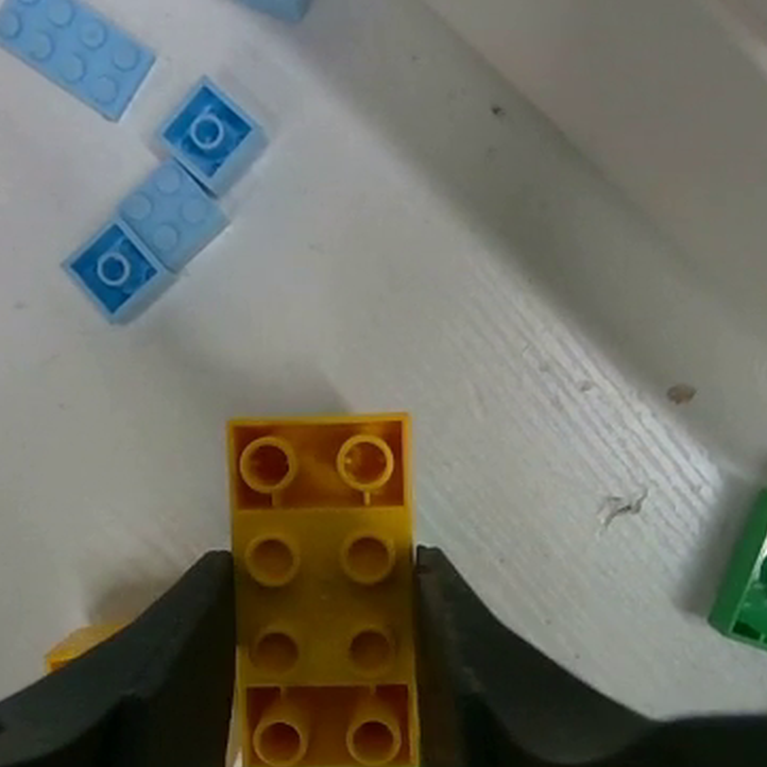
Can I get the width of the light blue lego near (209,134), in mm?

17 mm

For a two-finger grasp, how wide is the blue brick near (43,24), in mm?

16 mm

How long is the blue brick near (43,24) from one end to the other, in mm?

32 mm

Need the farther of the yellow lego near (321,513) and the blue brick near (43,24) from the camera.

the blue brick

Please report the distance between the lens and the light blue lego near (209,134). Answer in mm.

167 mm

